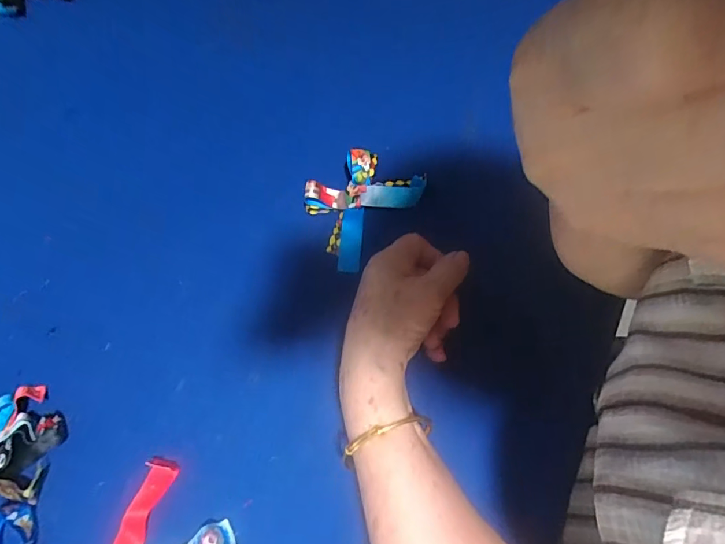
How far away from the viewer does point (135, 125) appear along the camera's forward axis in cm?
50.2

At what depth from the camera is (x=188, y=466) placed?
34.9cm

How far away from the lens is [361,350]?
1.013 feet

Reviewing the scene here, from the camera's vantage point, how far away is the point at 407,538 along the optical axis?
26.2 centimetres

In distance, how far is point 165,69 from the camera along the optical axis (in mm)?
476

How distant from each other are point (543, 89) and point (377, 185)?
0.331 m

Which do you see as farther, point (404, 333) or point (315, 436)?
point (315, 436)

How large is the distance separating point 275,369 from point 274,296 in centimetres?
6.8

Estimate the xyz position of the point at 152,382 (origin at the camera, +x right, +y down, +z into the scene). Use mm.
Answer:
(-171, 90, 376)

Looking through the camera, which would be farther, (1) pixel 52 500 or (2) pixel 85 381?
(2) pixel 85 381

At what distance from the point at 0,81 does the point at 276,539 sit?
0.613 m

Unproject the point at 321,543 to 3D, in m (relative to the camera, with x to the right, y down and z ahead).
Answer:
(-0.029, 0.193, 0.330)

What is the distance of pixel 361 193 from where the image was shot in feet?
1.425

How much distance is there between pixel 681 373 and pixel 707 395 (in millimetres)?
17

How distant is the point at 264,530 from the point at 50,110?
517 mm

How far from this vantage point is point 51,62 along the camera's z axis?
0.539 metres

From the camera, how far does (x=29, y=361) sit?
1.264 ft

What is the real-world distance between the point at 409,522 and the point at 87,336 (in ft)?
0.999

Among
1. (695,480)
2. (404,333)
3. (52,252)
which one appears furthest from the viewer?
(52,252)

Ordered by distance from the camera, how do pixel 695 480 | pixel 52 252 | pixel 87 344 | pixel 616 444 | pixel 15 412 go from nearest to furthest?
1. pixel 695 480
2. pixel 616 444
3. pixel 15 412
4. pixel 87 344
5. pixel 52 252

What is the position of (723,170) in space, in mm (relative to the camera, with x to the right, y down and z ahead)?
(76, -21, 95)

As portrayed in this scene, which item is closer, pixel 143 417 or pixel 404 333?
pixel 404 333

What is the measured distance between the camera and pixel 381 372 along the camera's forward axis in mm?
300
